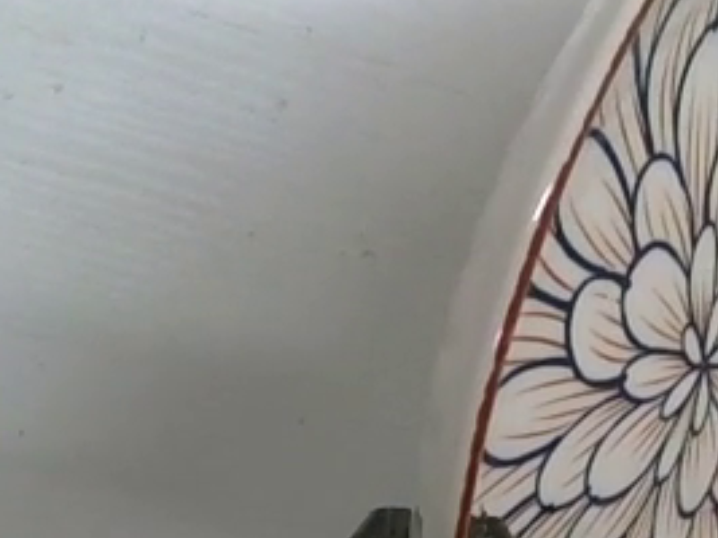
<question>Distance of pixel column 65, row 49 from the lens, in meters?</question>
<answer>0.252 m</answer>
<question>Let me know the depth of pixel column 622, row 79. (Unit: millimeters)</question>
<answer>156 mm</answer>
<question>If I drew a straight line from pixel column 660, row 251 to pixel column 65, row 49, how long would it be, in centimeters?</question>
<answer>14.5 cm</answer>
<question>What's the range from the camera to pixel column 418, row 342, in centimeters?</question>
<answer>27.8 cm</answer>
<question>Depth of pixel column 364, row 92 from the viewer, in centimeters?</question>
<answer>26.3 cm</answer>
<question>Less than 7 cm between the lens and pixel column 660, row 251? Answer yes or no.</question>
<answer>no</answer>
